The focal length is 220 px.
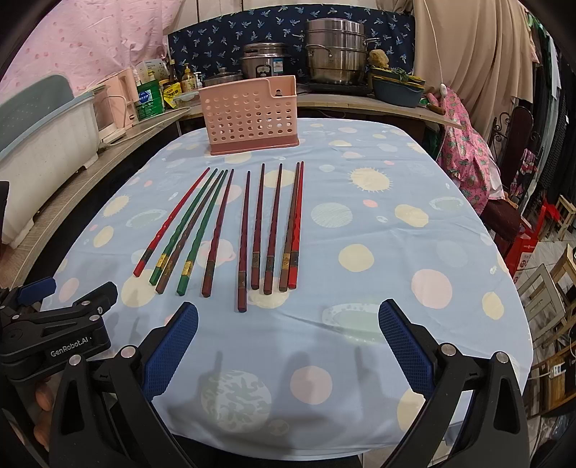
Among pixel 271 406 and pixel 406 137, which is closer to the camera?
pixel 271 406

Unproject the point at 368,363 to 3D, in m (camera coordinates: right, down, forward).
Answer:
(0.059, 0.091, 0.142)

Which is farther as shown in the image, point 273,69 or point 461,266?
point 273,69

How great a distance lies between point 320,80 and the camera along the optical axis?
0.77 meters

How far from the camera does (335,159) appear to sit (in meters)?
0.36

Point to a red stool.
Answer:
(522, 244)

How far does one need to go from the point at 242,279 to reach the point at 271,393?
0.10 m

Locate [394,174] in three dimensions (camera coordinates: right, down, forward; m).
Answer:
(0.171, -0.110, 0.325)

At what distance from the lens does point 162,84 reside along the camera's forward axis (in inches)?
32.53

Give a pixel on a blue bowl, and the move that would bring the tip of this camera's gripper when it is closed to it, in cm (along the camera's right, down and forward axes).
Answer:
[395, 92], offset (41.1, -61.8, 52.2)

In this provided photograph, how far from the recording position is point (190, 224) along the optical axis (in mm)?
262

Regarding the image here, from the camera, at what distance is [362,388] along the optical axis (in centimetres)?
12.8

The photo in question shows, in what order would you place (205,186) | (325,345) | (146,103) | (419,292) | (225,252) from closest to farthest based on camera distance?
1. (325,345)
2. (419,292)
3. (225,252)
4. (205,186)
5. (146,103)

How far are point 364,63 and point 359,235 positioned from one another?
3.066ft

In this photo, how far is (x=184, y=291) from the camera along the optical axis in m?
0.19

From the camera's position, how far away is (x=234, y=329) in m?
0.17

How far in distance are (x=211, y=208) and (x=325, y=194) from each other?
0.15 meters

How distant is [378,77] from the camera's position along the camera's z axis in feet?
2.15

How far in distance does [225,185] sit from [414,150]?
15.65 inches
